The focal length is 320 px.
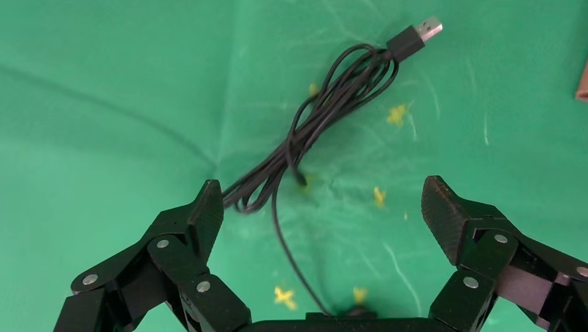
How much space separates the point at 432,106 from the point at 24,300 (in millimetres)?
297

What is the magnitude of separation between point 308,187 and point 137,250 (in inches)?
5.23

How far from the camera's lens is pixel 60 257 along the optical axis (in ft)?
0.66

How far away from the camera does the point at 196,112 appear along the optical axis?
19.6cm

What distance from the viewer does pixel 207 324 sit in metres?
0.07

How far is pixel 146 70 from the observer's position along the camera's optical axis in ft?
0.61

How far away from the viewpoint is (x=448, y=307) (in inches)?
2.81

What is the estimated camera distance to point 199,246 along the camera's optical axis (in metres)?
0.12

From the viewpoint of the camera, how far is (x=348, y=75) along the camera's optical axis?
20.4 cm

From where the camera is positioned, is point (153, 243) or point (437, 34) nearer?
point (153, 243)

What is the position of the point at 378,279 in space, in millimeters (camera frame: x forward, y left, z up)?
(242, -65, -88)

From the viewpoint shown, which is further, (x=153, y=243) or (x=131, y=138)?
(x=131, y=138)

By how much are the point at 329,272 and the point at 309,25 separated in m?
0.17

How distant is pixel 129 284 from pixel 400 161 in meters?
0.18

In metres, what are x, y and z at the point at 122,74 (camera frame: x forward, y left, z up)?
(0.186, 0.099, 0.053)

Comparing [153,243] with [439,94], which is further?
[439,94]

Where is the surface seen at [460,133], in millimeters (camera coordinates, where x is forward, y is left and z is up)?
(226, -120, 23)

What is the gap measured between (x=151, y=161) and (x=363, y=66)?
146 mm

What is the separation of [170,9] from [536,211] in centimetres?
30.2

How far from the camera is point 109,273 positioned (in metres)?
0.09

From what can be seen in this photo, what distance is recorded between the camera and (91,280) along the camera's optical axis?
0.289 ft
